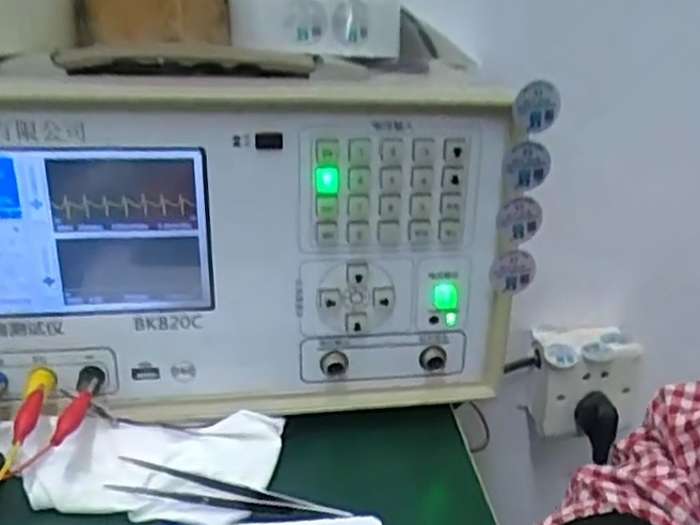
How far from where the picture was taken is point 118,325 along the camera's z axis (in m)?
0.405

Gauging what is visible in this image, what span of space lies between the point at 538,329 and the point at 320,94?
35.0 centimetres

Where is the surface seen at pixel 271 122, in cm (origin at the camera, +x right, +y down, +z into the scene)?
(-3.9, -7.0, 36.9)

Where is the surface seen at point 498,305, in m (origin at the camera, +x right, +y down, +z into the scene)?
(0.086, 0.025, 0.422)

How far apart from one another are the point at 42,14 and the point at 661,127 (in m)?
0.461

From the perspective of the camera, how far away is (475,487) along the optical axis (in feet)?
1.438

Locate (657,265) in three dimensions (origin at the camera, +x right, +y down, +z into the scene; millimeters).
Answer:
(275, 2, 644)

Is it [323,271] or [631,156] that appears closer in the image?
[323,271]

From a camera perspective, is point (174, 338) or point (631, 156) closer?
point (174, 338)

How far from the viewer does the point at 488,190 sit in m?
0.394

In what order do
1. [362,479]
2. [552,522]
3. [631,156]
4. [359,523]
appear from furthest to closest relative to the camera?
[631,156] → [362,479] → [359,523] → [552,522]

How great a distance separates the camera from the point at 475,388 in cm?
44.5

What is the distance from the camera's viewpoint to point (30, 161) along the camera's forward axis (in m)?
0.368

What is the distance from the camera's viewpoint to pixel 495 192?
0.396 metres

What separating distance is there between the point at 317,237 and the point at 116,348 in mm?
125

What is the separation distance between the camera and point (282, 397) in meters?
0.427

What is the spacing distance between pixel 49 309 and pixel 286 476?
0.513ft

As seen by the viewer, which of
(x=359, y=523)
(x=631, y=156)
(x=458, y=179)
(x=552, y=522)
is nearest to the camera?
(x=552, y=522)

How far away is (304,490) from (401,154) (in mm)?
195

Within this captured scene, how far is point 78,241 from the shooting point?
387 millimetres

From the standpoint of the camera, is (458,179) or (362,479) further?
(362,479)

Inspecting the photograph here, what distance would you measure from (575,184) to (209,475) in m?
0.359

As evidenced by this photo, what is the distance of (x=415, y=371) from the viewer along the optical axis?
0.436 meters
